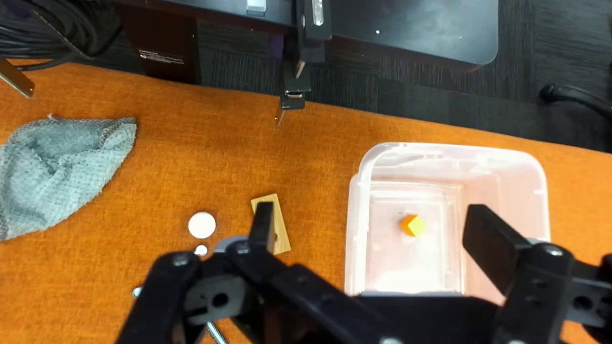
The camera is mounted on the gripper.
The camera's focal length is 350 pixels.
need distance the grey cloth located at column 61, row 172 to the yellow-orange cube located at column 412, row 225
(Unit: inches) 19.5in
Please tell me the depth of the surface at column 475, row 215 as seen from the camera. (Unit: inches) 5.9in
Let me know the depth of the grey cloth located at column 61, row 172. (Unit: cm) 45.3cm
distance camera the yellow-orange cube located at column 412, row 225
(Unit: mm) 541mm
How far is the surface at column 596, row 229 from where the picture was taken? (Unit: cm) 67.1cm
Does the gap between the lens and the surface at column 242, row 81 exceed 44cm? Yes
